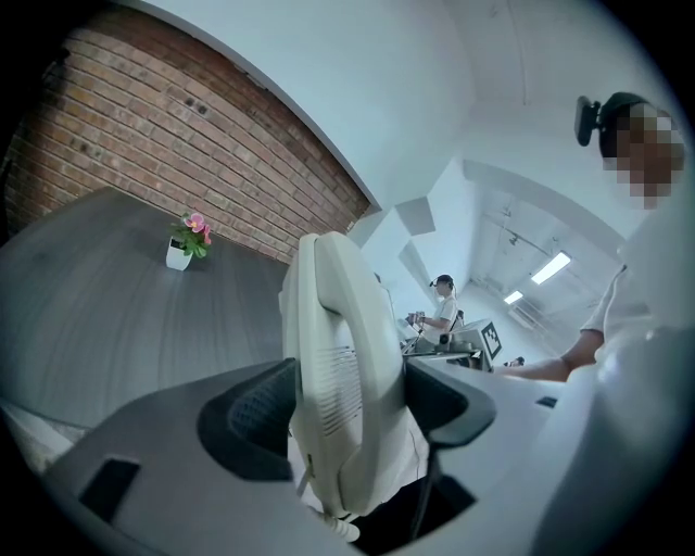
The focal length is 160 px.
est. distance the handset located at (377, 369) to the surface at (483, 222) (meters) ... 3.53
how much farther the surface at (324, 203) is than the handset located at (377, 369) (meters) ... 0.84
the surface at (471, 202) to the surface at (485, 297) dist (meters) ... 3.92
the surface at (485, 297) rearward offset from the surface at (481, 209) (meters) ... 2.05
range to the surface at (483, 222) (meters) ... 2.38
